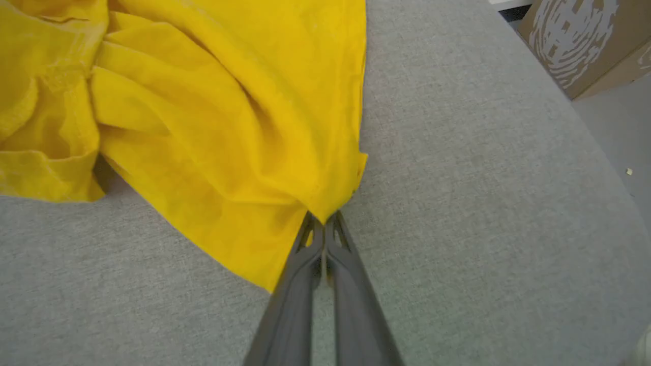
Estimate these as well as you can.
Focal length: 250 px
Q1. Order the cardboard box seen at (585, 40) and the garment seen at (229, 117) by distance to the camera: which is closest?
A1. the garment

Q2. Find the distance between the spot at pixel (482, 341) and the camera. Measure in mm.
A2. 116 mm

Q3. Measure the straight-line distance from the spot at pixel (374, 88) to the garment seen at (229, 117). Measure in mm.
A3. 91 mm

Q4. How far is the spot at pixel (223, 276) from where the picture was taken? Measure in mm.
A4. 125 mm

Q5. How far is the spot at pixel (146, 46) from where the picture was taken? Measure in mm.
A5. 139 mm

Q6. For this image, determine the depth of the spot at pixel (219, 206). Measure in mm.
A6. 132 mm

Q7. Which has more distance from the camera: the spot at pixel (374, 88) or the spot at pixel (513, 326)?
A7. the spot at pixel (374, 88)

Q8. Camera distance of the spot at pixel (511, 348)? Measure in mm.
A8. 116 mm

